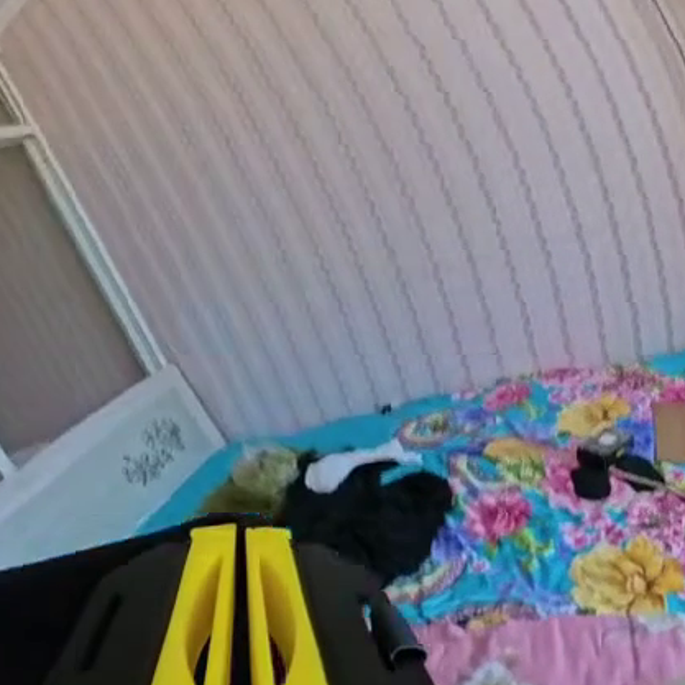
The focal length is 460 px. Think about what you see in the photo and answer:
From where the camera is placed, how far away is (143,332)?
2093 mm

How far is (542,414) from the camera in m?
1.384

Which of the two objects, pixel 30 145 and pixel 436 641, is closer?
pixel 436 641

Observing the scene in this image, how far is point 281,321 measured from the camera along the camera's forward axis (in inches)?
75.81

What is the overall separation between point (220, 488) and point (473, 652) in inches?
41.70

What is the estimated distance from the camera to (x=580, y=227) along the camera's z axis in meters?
1.514

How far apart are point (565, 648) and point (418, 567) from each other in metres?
0.389

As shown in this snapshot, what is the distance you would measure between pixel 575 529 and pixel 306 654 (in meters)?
1.009

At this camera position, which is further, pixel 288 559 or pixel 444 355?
pixel 444 355

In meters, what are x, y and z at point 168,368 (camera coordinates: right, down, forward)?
(-0.799, 0.093, 2.075)

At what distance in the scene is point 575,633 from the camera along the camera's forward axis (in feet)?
2.080

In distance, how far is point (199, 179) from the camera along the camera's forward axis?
182.2 centimetres

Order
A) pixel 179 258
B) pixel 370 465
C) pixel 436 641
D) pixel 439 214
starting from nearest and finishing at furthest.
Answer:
1. pixel 436 641
2. pixel 370 465
3. pixel 439 214
4. pixel 179 258

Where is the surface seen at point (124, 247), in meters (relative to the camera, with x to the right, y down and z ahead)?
(-0.947, -0.488, 2.002)

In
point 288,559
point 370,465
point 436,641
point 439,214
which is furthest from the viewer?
point 439,214

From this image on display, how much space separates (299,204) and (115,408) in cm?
106.9

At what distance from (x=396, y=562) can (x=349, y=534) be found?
0.512 feet

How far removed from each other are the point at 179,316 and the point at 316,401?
2.373 feet

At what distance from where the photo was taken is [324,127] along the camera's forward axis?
1.652 meters

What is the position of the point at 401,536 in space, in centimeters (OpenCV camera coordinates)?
(14.8, 42.7, 99.8)

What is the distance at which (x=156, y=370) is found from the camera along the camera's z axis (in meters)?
2.075

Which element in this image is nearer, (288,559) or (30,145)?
(288,559)

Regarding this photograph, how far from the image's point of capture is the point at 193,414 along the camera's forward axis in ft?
6.738
